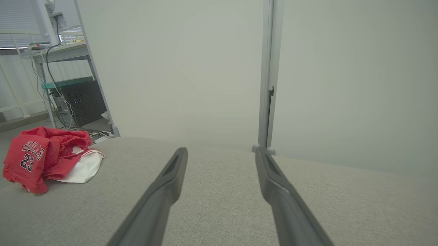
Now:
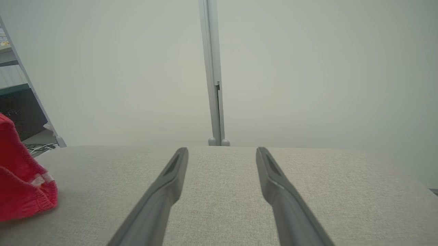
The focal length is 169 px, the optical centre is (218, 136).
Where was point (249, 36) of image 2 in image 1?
[315, 40]
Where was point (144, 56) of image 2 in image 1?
[201, 57]
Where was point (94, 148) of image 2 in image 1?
[149, 141]
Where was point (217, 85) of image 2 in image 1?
[271, 90]
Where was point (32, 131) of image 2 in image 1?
[92, 118]
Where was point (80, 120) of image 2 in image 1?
[135, 113]
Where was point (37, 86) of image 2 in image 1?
[103, 80]
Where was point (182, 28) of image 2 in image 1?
[242, 31]
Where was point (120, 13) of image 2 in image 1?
[184, 16]
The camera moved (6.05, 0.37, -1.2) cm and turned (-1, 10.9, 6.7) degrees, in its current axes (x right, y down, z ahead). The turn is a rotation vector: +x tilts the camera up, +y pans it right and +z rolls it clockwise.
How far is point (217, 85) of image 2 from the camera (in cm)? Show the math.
Match in image 1: (271, 90)
Lens distortion: small
Without the rotation = (271, 90) rotated by (1, -10.9, -6.7) degrees = (232, 85)
Parallax in x = 232 - 217 = 15 px
Pixels from centre = 232 - 218 = 14 px
Depth = (focal length * move right - pixels from centre * move ahead) / parallax = (169 * 6.05 - 14 * (-1.2)) / 15 = (1022.45 - (-16.8)) / 15 = 1039.25 / 15 = 69.3 cm
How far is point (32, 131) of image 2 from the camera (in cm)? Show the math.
Match in image 1: (92, 118)
Lens distortion: too large to triangulate
Depth ≈ 172.4 cm
